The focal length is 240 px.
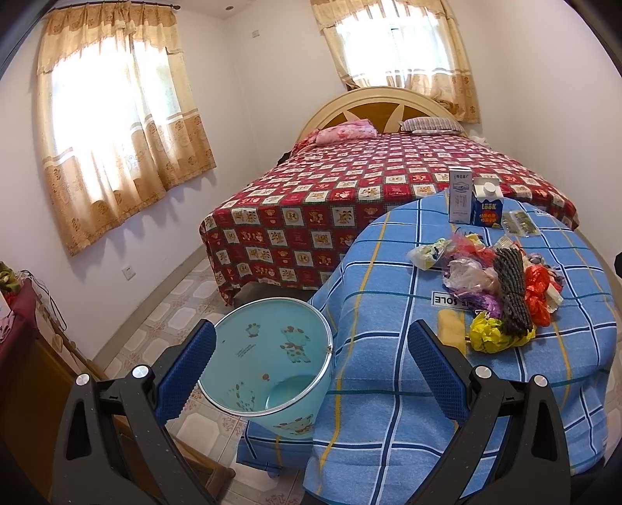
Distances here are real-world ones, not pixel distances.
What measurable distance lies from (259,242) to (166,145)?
4.384 ft

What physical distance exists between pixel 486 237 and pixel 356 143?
1832mm

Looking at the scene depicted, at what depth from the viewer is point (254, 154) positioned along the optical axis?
9.068ft

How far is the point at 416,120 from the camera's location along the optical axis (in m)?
1.96

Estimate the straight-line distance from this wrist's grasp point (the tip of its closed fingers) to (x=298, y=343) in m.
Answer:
0.36

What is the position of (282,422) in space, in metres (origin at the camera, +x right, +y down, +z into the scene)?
(-0.040, 0.232, 0.274)

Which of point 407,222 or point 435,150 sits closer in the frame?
point 407,222

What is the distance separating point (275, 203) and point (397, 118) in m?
2.08

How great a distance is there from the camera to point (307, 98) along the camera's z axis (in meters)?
2.36

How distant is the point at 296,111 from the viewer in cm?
247.9

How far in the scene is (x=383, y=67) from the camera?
76.09 inches

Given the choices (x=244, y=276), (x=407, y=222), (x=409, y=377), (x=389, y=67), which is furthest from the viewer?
(x=389, y=67)

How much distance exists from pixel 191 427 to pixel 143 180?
5.203ft

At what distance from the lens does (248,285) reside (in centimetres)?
150.2

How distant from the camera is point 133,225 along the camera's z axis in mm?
1364

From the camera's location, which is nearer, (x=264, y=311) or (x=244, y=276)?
(x=264, y=311)

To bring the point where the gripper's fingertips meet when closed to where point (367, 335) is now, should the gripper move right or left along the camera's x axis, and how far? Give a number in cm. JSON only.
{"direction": "right", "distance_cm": 7.4}

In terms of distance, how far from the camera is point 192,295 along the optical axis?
61.79 inches

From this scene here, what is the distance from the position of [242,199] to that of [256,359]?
0.81 meters

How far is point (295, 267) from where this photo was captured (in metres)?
1.06

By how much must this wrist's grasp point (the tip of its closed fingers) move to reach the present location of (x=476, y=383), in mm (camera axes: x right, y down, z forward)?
(54, 7, -74)

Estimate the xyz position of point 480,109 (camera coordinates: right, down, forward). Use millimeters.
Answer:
(1869, -1611, 1782)

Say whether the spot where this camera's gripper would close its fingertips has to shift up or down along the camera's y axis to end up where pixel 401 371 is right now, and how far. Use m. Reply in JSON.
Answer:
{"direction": "down", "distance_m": 0.101}

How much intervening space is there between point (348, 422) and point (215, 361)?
245 millimetres

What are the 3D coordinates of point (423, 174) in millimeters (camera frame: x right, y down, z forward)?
(431, -311, 810)

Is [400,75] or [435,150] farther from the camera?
[400,75]

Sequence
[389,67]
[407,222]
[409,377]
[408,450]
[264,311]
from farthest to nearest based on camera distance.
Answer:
1. [389,67]
2. [407,222]
3. [264,311]
4. [409,377]
5. [408,450]
